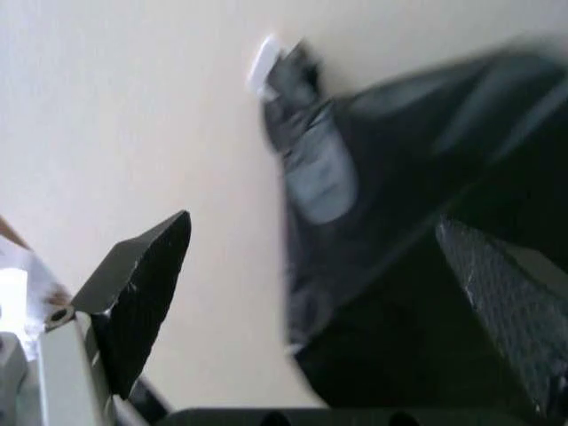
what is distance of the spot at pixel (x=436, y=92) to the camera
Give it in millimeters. 207 millimetres
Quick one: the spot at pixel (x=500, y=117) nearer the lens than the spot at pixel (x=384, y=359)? yes
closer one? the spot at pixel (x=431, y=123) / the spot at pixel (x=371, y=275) the spot at pixel (x=431, y=123)
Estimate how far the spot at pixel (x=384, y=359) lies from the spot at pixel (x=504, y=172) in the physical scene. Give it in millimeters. 175 millimetres
